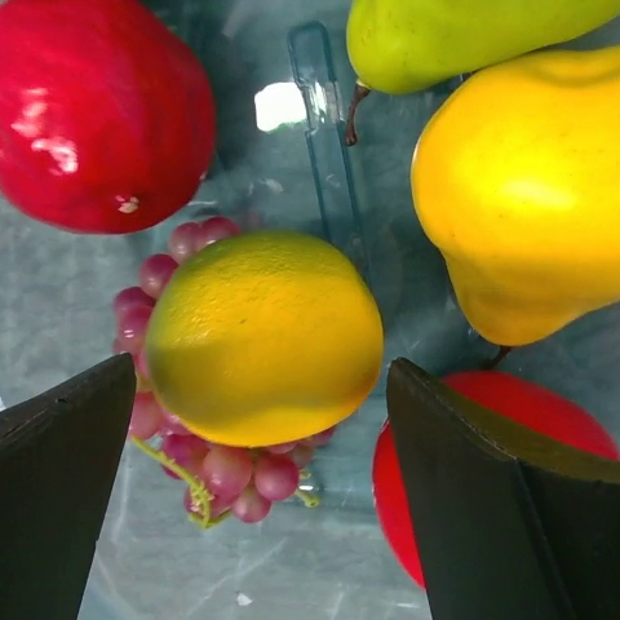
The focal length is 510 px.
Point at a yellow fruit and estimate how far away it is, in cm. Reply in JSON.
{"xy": [266, 328], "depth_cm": 13.6}
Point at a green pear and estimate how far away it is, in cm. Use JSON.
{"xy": [410, 45], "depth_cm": 13.6}
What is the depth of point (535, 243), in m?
0.119
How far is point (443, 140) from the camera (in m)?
0.132
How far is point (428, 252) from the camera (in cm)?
19.0
